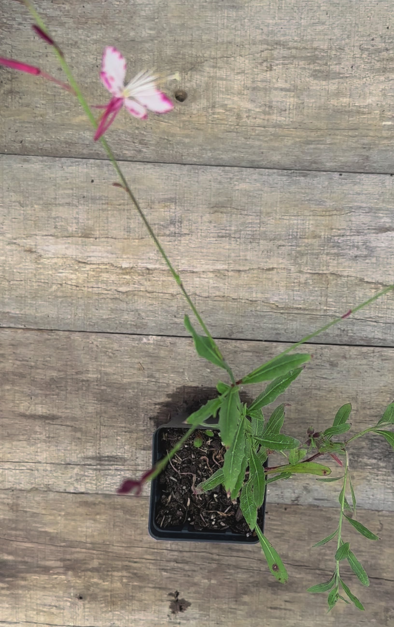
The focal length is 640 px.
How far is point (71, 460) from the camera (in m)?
0.525
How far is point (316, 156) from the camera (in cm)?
50.5
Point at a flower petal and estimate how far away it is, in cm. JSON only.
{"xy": [113, 70], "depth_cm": 29.1}
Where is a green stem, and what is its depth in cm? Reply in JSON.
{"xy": [342, 511], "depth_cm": 43.2}
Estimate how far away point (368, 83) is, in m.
0.500
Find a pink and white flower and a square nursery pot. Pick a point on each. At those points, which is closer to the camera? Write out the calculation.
Pink and white flower: at (129, 92), depth: about 29.6 cm
Square nursery pot: at (187, 527), depth: about 47.3 cm
Comparison: 29.6 < 47.3
Answer: pink and white flower
